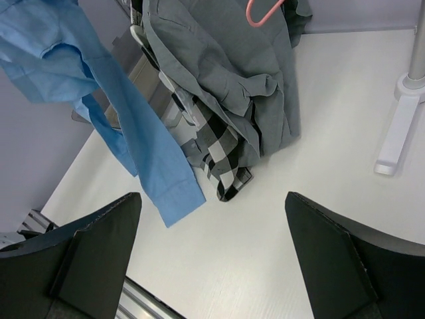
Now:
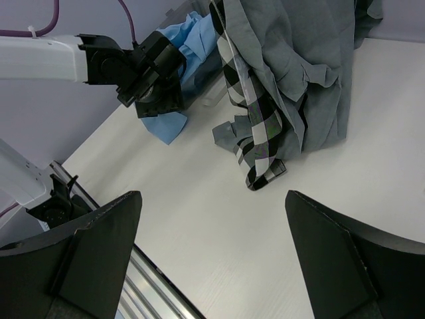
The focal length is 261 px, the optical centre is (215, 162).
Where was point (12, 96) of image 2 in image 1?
out of view
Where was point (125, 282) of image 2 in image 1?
[125, 315]
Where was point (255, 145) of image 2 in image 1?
[216, 162]
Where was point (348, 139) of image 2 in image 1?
[303, 135]
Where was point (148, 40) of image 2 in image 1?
moved
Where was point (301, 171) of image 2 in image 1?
[266, 174]
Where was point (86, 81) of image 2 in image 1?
moved
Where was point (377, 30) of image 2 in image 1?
[311, 25]
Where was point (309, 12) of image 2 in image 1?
[237, 31]
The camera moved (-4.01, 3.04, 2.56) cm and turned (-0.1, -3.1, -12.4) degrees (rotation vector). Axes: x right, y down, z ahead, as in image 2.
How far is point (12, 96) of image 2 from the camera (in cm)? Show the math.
Match in image 1: out of view, so can't triangulate
Depth by eye ~ 66.4 cm
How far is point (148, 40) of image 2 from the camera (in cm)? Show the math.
Match in image 1: it moved, so can't triangulate
Depth by eye ~ 44.0 cm
